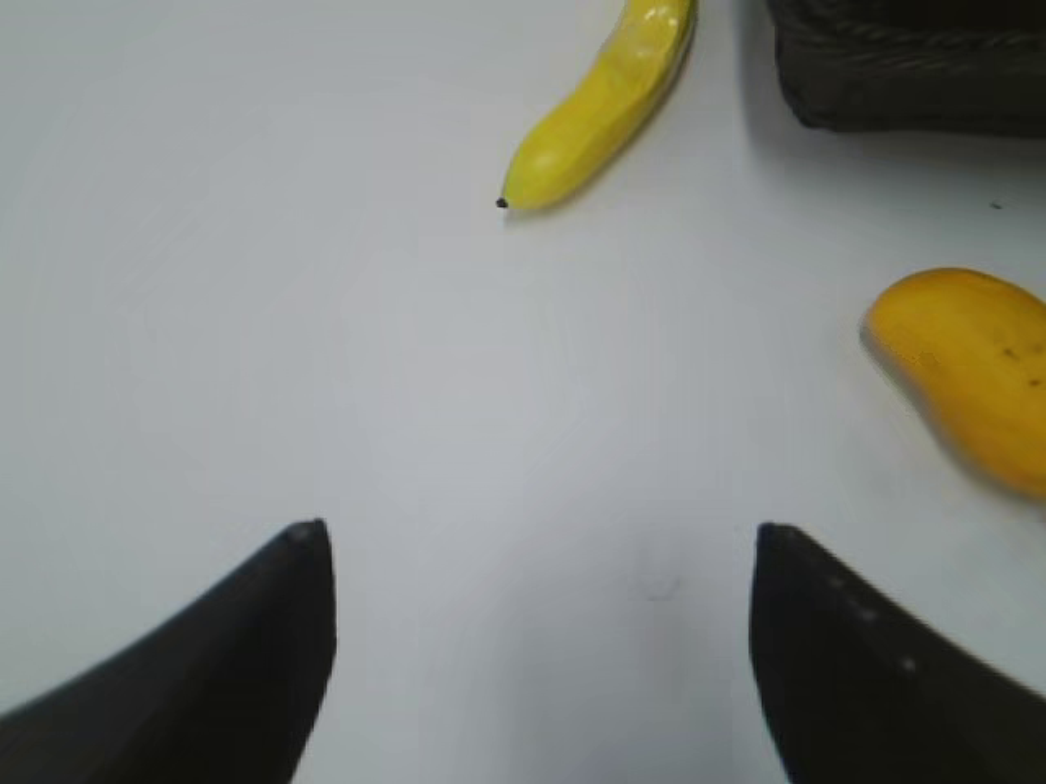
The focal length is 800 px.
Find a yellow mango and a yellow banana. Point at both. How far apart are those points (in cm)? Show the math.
Yellow mango: at (965, 374), depth: about 32.0 cm
Yellow banana: at (597, 106), depth: about 35.9 cm
Difference across the image: about 18.5 cm
Depth difference = 35.9 - 32.0 = 3.9 cm
Distance = sqrt(difference across the image^2 + depth difference^2) = sqrt(18.5^2 + 3.9^2) = 18.9 cm
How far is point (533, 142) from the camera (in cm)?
36.3
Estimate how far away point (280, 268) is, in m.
0.389
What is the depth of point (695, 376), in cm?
37.0
